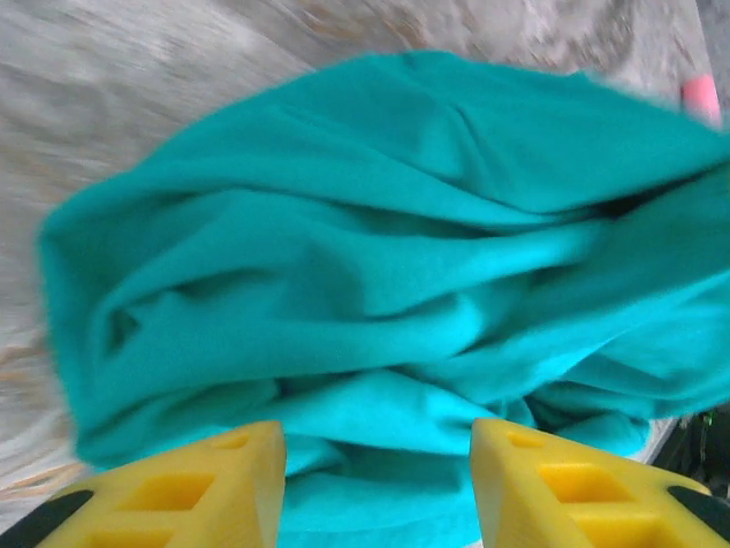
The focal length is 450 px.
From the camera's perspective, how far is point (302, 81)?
19.1cm

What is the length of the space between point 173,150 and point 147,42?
4.4 centimetres

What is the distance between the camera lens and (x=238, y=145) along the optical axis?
0.541ft

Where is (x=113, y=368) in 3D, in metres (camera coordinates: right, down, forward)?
(-0.081, 0.031, 0.145)

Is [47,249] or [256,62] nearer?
[47,249]

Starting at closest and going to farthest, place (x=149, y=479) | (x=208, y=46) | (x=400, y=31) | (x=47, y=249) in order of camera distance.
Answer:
(x=149, y=479) < (x=47, y=249) < (x=208, y=46) < (x=400, y=31)

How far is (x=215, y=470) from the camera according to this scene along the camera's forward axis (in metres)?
0.07

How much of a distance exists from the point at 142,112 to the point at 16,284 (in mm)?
73

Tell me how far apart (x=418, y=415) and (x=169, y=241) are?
10.6 centimetres

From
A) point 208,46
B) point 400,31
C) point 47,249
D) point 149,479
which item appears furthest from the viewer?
point 400,31

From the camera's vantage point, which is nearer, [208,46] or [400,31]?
[208,46]

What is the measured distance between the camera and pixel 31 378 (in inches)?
5.71

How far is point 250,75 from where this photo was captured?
18.8 cm

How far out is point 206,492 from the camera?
6.4 cm

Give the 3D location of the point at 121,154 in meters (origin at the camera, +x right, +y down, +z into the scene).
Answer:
(-0.087, -0.043, 0.161)

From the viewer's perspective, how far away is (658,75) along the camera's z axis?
390mm

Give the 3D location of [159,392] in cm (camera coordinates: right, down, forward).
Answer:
(-6.7, 3.8, 14.6)

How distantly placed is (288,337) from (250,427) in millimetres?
62

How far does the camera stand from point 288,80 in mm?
196

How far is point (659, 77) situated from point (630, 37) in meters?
0.05

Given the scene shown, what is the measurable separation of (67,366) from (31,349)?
0.040 feet

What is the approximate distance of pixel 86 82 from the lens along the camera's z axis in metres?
0.16

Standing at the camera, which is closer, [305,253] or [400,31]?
[305,253]
